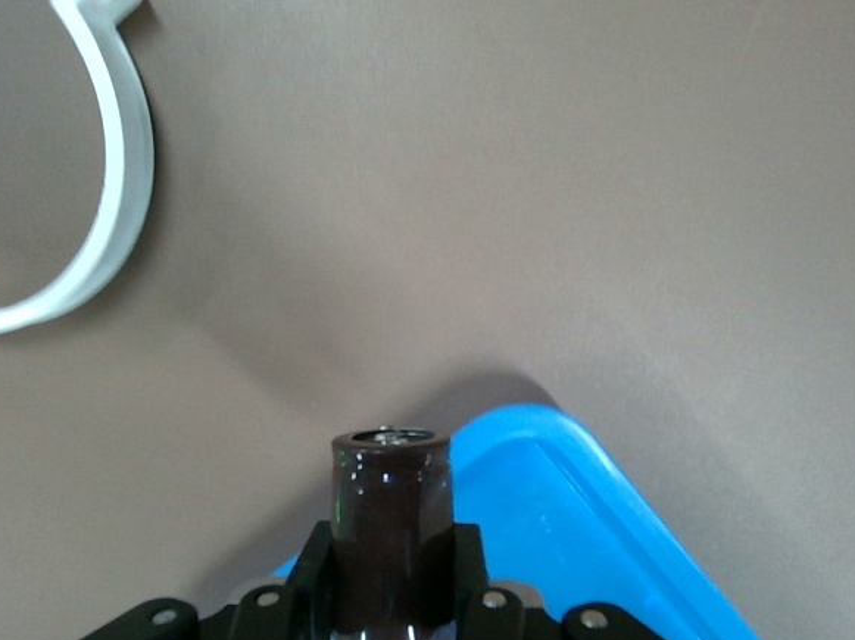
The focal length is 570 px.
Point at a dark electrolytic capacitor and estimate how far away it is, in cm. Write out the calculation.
Position in the image: (392, 492)
Edge pixels: (339, 567), (451, 567)
Apparent size = 451 − 339 = 112 px
True size ≈ 2.7 cm
Depth = focal length × true size ÷ apparent size = 570 × 2.7 ÷ 112 = 13.7 cm
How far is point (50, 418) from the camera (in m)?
0.28
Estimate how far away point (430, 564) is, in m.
0.13
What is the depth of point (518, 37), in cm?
23.2
